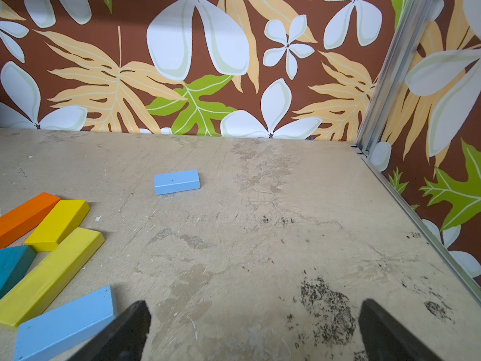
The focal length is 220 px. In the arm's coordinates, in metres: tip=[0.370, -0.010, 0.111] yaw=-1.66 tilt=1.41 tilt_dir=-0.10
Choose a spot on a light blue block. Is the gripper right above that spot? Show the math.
Light blue block: at (48, 334)
Where the gripper would land: below the picture
Offset right in the picture ≈ -0.147 m
Offset up in the picture ≈ 0.021 m
Picture right, in the arm's axes = (cos(yaw), sin(yaw)) = (cos(-1.66), sin(-1.66)) = (-0.089, -0.996)
Picture up, in the arm's axes = (-sin(yaw), cos(yaw)) = (0.996, -0.089)
Move = offset right × picture right + offset up × picture up = -0.147 × (-0.089, -0.996) + 0.021 × (0.996, -0.089) = (0.034, 0.145) m
Goal = tip + move = (0.370, -0.010) + (0.034, 0.145) = (0.404, 0.135) m
Distance to move = √(0.034² + 0.145²) = 0.149 m
Lined up (within 0.02 m)? 0.149 ≥ 0.02, so no
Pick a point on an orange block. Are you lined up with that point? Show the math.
Orange block: at (2, 232)
Where the gripper would land: below the picture
Offset right in the picture ≈ -0.255 m
Offset up in the picture ≈ 0.105 m
Picture right, in the arm's axes = (cos(yaw), sin(yaw)) = (cos(-1.66), sin(-1.66)) = (-0.089, -0.996)
Picture up, in the arm's axes = (-sin(yaw), cos(yaw)) = (0.996, -0.089)
Move = offset right × picture right + offset up × picture up = -0.255 × (-0.089, -0.996) + 0.105 × (0.996, -0.089) = (0.127, 0.245) m
Goal = tip + move = (0.370, -0.010) + (0.127, 0.245) = (0.497, 0.235) m
Distance to move = √(0.127² + 0.245²) = 0.276 m
Lined up (within 0.02 m)? 0.276 ≥ 0.02, so no
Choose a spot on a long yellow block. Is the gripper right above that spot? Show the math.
Long yellow block: at (34, 293)
Where the gripper would land: below the picture
Offset right in the picture ≈ -0.180 m
Offset up in the picture ≈ 0.050 m
Picture right, in the arm's axes = (cos(yaw), sin(yaw)) = (cos(-1.66), sin(-1.66)) = (-0.089, -0.996)
Picture up, in the arm's axes = (-sin(yaw), cos(yaw)) = (0.996, -0.089)
Move = offset right × picture right + offset up × picture up = -0.180 × (-0.089, -0.996) + 0.050 × (0.996, -0.089) = (0.066, 0.175) m
Goal = tip + move = (0.370, -0.010) + (0.066, 0.175) = (0.436, 0.165) m
Distance to move = √(0.066² + 0.175²) = 0.187 m
Lined up (within 0.02 m)? 0.187 ≥ 0.02, so no
